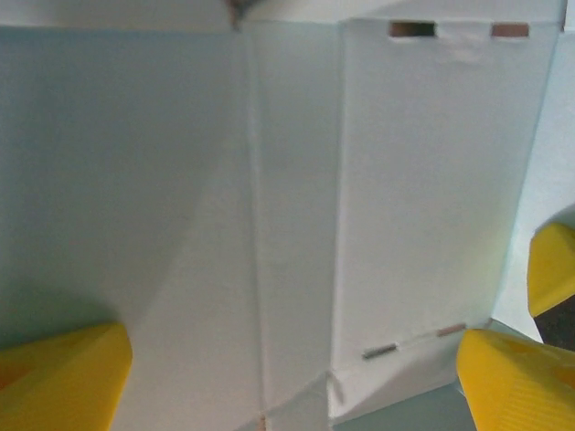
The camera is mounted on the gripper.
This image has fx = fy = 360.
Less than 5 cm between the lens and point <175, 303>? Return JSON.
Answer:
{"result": false}
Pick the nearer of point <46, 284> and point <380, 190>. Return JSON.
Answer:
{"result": "point <46, 284>"}
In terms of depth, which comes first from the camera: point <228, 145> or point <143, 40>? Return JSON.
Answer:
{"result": "point <143, 40>"}
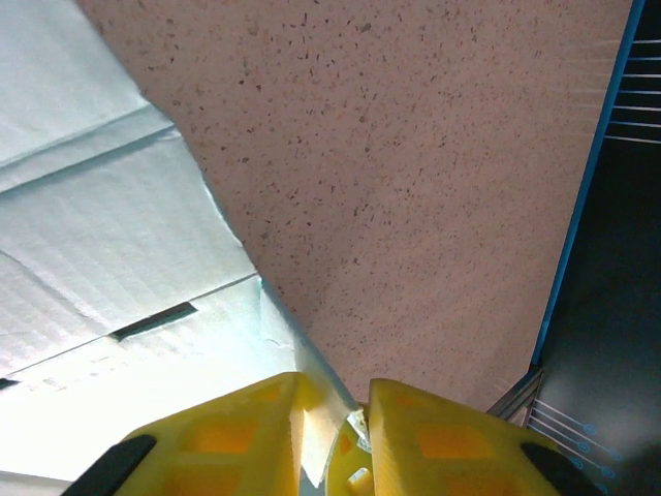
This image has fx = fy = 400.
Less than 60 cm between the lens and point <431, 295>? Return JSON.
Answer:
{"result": true}
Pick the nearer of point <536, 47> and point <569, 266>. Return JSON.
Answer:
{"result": "point <536, 47>"}
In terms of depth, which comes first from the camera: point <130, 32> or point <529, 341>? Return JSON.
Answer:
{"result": "point <130, 32>"}
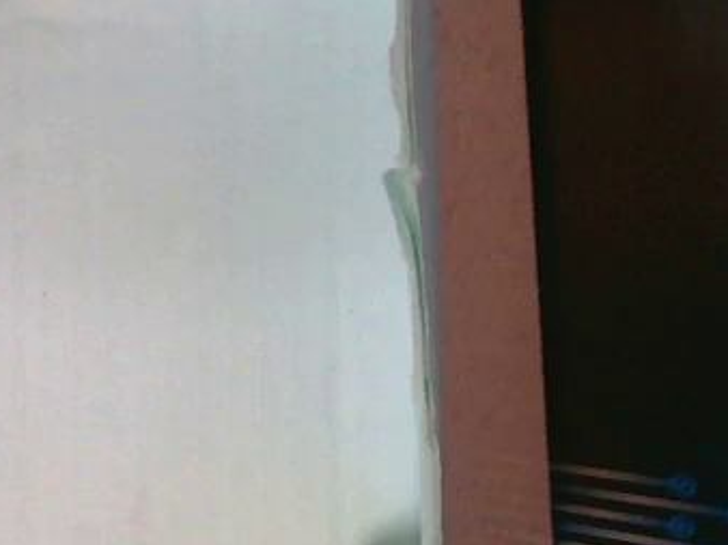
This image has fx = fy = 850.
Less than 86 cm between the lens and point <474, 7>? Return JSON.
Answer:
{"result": true}
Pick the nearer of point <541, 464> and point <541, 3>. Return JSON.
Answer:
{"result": "point <541, 3>"}
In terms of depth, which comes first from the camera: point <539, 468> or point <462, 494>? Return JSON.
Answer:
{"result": "point <462, 494>"}
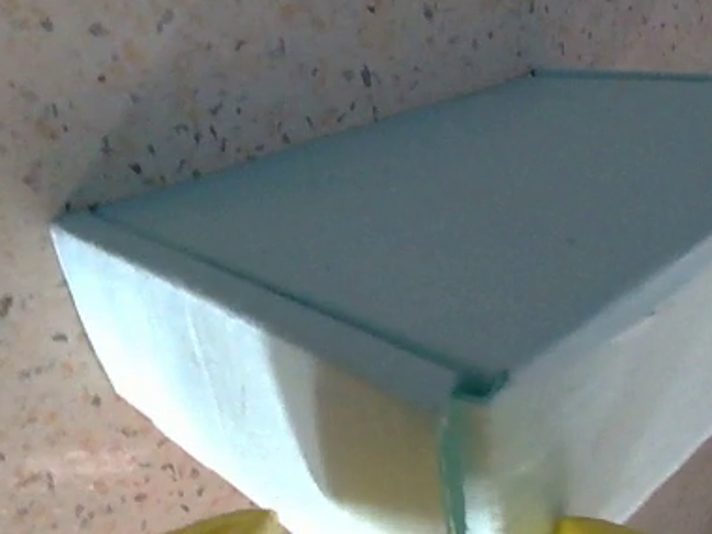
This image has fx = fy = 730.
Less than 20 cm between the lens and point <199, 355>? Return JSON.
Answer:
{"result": true}
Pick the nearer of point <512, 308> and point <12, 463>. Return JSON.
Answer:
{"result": "point <512, 308>"}
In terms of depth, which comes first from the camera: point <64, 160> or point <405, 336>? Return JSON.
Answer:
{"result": "point <405, 336>"}
